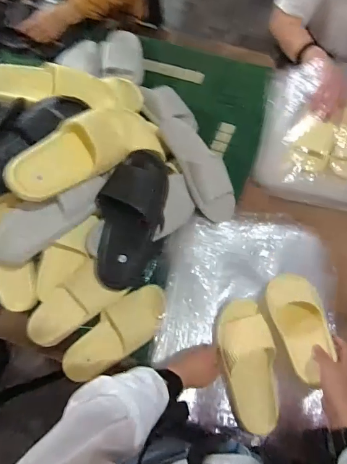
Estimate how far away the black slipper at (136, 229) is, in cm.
73.4
